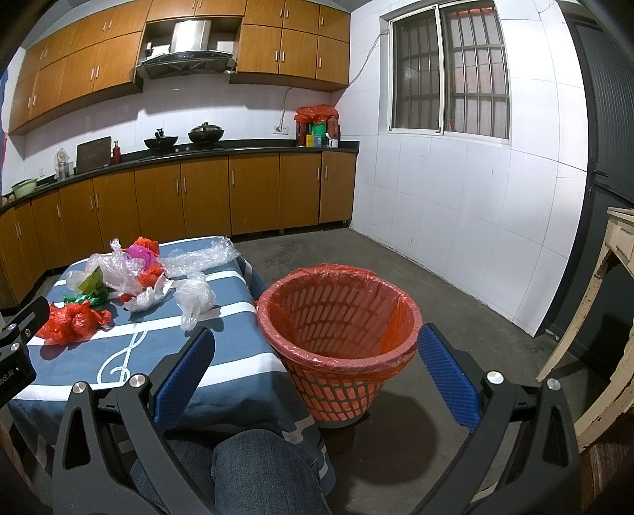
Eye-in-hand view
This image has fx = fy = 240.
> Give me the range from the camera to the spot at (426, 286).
approximately 4.7 ft
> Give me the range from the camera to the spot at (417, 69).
approximately 4.8 ft
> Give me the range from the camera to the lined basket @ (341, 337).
approximately 1.8 ft
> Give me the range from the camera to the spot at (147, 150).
approximately 5.5 ft
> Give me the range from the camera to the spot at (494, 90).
approximately 3.2 ft
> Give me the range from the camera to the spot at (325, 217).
approximately 7.3 ft
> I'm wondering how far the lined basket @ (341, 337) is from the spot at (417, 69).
approximately 7.0 ft
